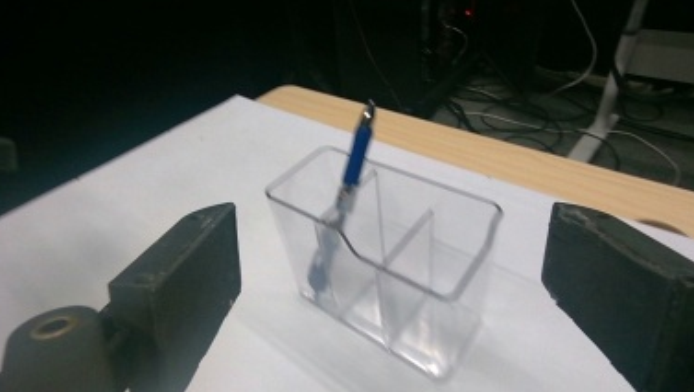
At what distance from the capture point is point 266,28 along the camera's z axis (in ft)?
4.085

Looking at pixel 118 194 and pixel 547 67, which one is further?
pixel 547 67

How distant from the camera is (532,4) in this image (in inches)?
54.00

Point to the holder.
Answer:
[398, 265]

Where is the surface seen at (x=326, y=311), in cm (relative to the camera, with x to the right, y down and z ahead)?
(-1.4, 8.3, 28.7)

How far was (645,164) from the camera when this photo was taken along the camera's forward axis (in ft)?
4.397

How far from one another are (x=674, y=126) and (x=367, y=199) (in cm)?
171.3

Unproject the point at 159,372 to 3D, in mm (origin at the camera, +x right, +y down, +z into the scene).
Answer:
(-31, 29, 66)

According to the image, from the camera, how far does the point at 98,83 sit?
2.581 ft

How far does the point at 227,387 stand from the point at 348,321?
0.289 ft

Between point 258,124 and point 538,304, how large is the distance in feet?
1.299

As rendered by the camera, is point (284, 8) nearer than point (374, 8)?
Yes

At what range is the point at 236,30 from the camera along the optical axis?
1.119 meters

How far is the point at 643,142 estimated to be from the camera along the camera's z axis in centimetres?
143.3

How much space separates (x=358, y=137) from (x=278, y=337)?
149mm

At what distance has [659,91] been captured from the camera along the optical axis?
1.633 metres

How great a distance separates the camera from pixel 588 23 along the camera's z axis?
1619 millimetres

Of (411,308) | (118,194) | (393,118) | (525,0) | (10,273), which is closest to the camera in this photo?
(411,308)
